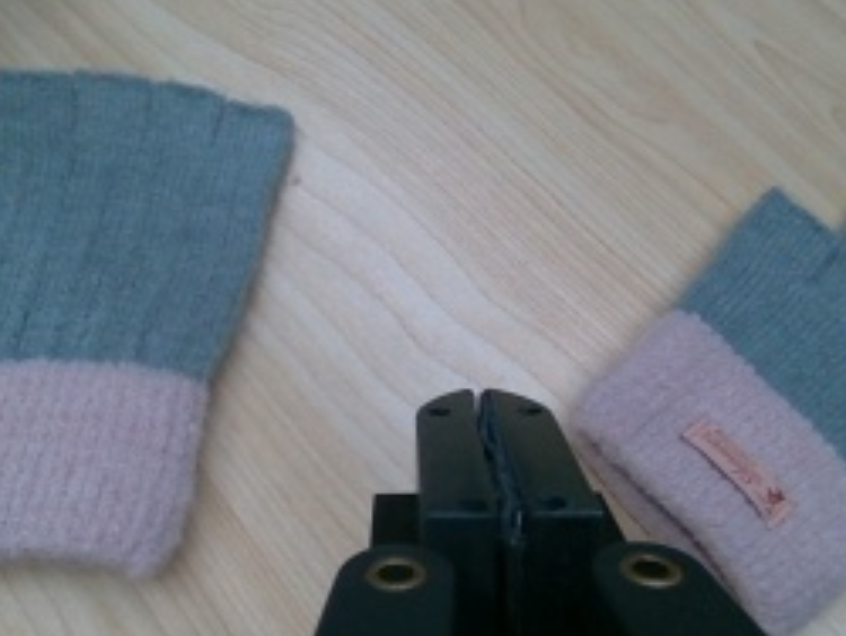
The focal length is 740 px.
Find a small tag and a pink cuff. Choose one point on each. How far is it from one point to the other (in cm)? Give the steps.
Small tag: pixel (708, 438), depth ≈ 19.4 cm
Pink cuff: pixel (15, 458), depth ≈ 17.9 cm
Offset across the image ≈ 17.5 cm
Depth offset = 19.4 - 17.9 = 1.5 cm
Straight-line distance = √(offset across the image² + depth offset²) = √(17.5² + 1.5²) = 17.6 cm
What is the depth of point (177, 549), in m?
0.18
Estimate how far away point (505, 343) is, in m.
0.22
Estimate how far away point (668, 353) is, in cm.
20.0
